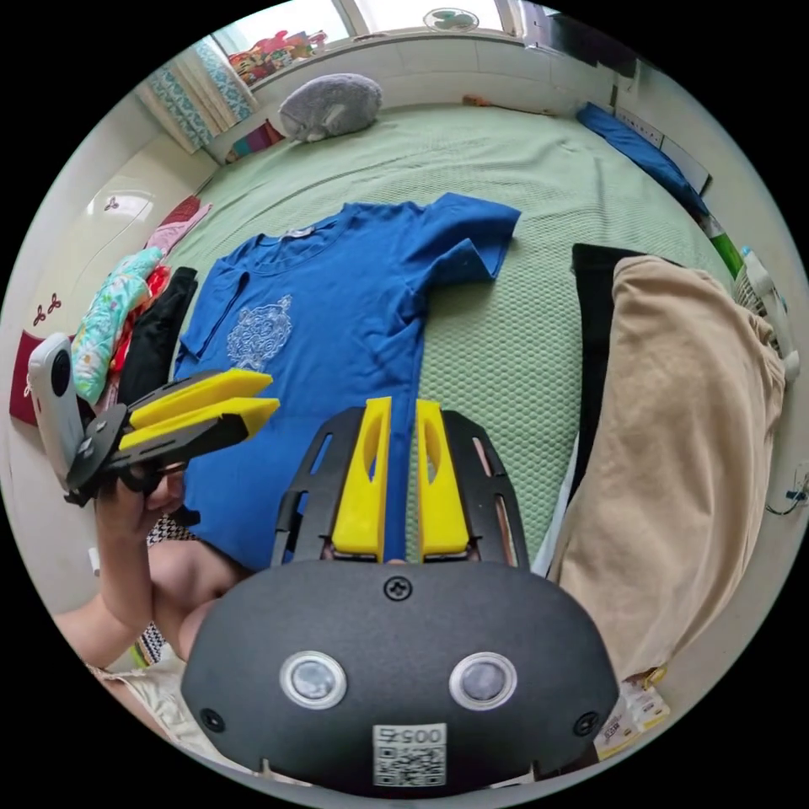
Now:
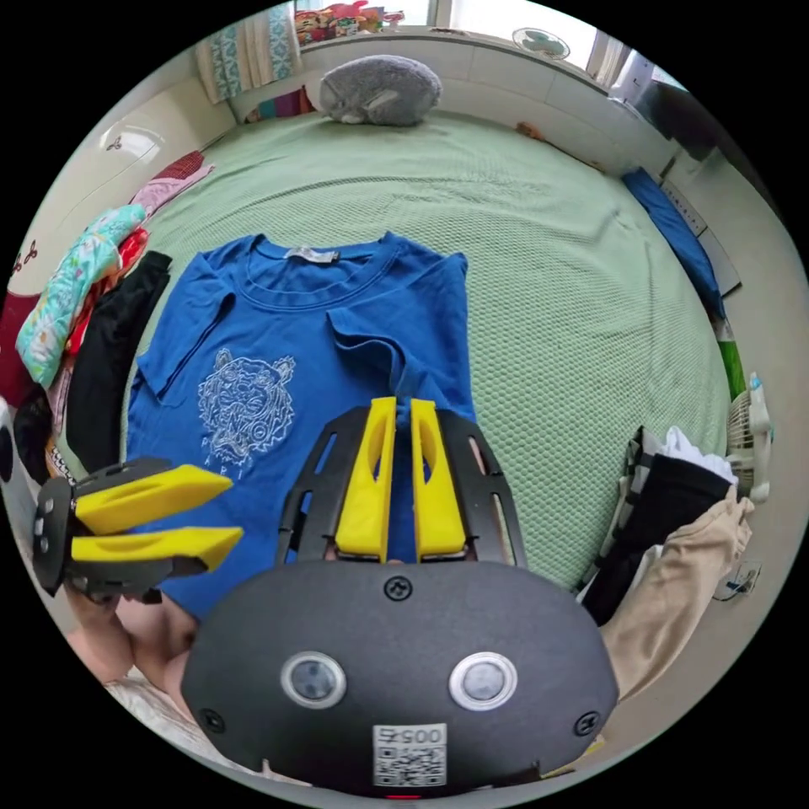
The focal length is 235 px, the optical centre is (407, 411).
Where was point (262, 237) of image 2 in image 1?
[262, 235]
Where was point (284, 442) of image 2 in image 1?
[284, 347]
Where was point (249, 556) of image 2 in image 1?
[258, 448]
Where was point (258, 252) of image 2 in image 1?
[261, 245]
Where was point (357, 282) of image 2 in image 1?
[329, 239]
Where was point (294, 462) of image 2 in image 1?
[292, 356]
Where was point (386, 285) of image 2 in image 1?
[349, 235]
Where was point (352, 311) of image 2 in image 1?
[327, 258]
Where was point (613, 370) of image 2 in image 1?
[553, 240]
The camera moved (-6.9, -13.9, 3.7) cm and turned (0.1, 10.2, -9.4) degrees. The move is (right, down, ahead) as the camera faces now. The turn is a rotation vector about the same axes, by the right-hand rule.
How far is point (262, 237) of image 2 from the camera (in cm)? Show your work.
Match in image 1: (262, 235)
Lens distortion: too large to triangulate
Depth ≈ 24.4 cm
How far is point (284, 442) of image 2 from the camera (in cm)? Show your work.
Match in image 1: (284, 347)
Lens distortion: too large to triangulate
Depth ≈ 20.2 cm
